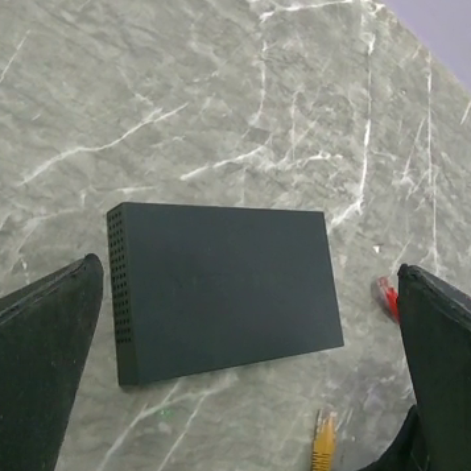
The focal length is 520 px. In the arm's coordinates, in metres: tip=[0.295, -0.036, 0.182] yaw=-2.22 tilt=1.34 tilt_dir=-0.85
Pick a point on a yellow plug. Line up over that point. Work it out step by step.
Yellow plug: pixel (325, 433)
Going straight down, the gripper lands at: (52, 337)
Gap right in the image ~ 0.191 m
Gap up in the image ~ -0.047 m
Image right, in the arm's axes = (cos(yaw), sin(yaw)) = (cos(-2.22), sin(-2.22)) = (-0.605, -0.797)
Image up, in the arm's axes = (-sin(yaw), cos(yaw)) = (0.797, -0.605)
Move = gap right * image right + gap up * image up = 0.191 * (-0.605, -0.797) + (-0.047) * (0.797, -0.605) = (-0.153, -0.124) m
Goal = tip + move = (0.295, -0.036) + (-0.153, -0.124) = (0.142, -0.160) m
Distance to move = sqrt((-0.153)**2 + (-0.124)**2) = 0.197 m
Lined up to begin with (within 0.02 m)? 0.197 >= 0.02, so no
